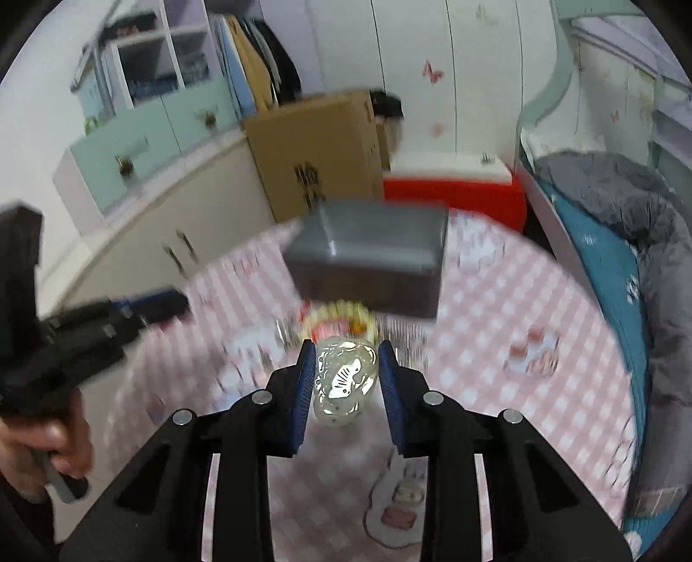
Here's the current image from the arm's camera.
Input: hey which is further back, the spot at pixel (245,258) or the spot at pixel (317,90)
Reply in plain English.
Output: The spot at pixel (317,90) is the farther one.
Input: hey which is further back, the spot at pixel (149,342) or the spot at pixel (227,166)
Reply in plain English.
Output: The spot at pixel (227,166) is the farther one.
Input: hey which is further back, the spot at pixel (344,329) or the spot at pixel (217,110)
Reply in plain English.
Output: The spot at pixel (217,110) is the farther one.
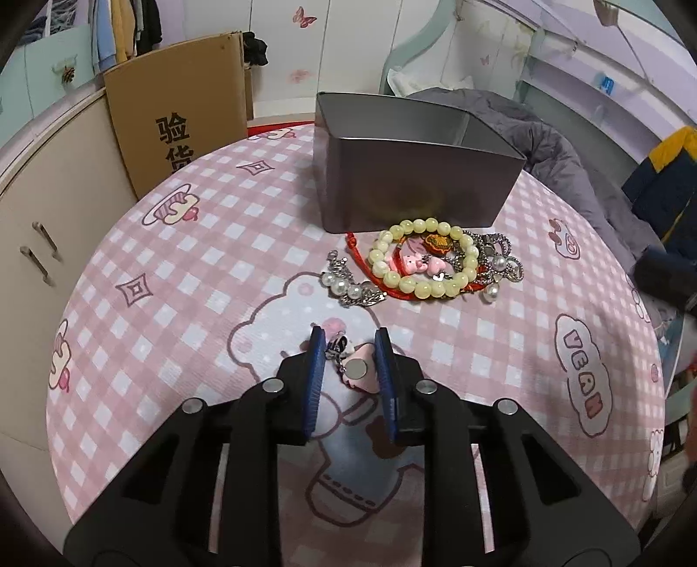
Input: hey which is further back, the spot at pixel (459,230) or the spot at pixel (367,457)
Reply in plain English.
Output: The spot at pixel (459,230) is the farther one.
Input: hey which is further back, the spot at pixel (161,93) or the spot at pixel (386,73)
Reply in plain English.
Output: The spot at pixel (386,73) is the farther one.
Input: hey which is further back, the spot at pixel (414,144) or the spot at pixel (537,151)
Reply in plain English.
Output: The spot at pixel (537,151) is the farther one.
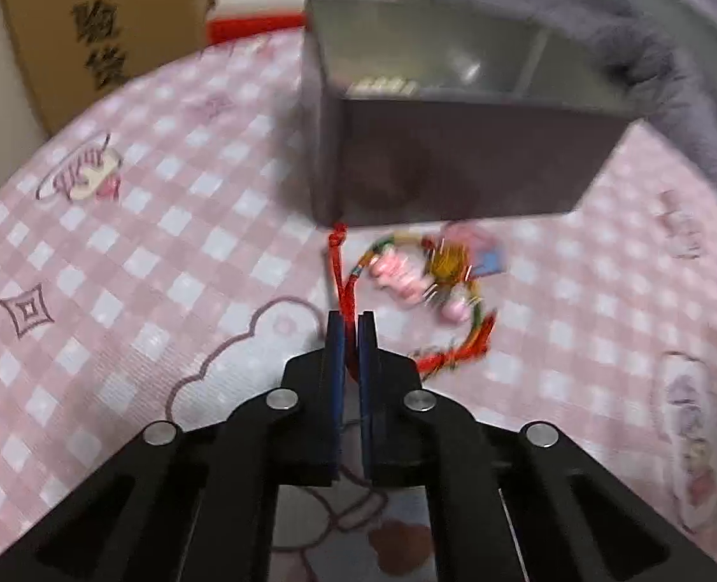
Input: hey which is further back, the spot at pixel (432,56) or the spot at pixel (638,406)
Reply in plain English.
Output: The spot at pixel (432,56) is the farther one.
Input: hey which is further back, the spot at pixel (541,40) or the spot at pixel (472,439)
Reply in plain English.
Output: The spot at pixel (541,40) is the farther one.
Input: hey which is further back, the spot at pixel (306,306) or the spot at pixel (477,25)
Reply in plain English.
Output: The spot at pixel (477,25) is the farther one.
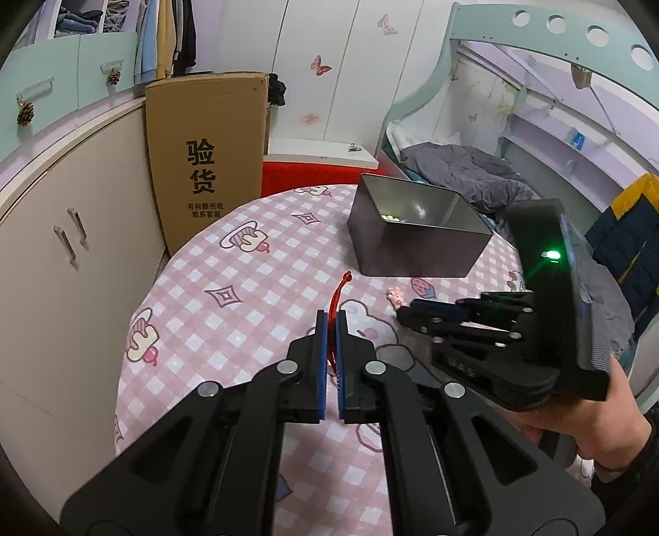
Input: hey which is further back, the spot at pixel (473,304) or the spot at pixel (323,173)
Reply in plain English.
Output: The spot at pixel (323,173) is the farther one.
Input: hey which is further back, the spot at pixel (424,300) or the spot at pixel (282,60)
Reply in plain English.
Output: The spot at pixel (282,60) is the farther one.
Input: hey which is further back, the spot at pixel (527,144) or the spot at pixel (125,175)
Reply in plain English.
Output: The spot at pixel (527,144) is the farther one.
